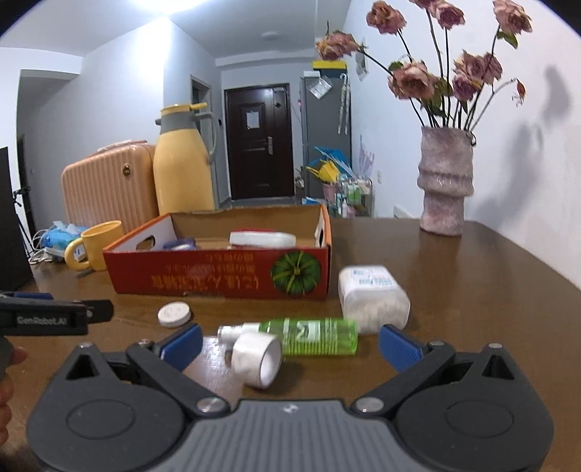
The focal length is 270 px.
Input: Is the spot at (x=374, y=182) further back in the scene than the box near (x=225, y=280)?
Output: Yes
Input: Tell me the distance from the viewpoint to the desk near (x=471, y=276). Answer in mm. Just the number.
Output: 365
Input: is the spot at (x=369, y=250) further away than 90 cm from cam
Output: No
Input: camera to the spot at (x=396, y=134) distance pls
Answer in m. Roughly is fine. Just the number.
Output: 1.38
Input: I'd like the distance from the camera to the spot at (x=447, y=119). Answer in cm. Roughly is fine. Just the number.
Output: 44
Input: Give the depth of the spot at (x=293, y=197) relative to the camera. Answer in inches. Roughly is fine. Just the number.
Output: 187
